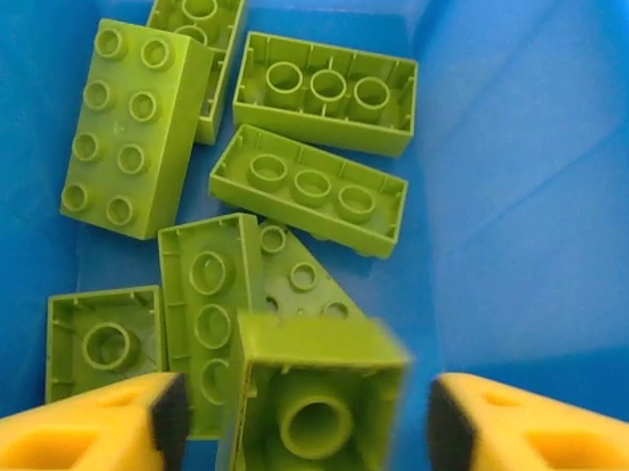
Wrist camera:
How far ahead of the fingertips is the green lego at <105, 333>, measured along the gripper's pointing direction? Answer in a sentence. Ignoring sideways offset, the green lego at <105, 333> is ahead of the fingertips along the gripper's pointing direction by 5.2 cm.
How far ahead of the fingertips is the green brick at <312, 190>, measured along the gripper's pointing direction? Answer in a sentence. Ignoring sideways offset, the green brick at <312, 190> is ahead of the fingertips along the gripper's pointing direction by 9.3 cm.
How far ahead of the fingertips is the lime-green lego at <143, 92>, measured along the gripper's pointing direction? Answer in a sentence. Ignoring sideways offset, the lime-green lego at <143, 92> is ahead of the fingertips along the gripper's pointing direction by 8.6 cm.
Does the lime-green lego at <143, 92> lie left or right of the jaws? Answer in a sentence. To line up with the lime-green lego at <143, 92>, the gripper must shift left.
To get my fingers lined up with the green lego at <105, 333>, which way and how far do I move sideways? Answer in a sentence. For the fingers to line up with the green lego at <105, 333>, the hand should shift 6.0 cm left.
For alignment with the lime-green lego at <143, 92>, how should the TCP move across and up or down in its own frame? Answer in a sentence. To line the gripper up with the lime-green lego at <143, 92> in its own frame, it should move 5.0 cm left and 3.4 cm up.
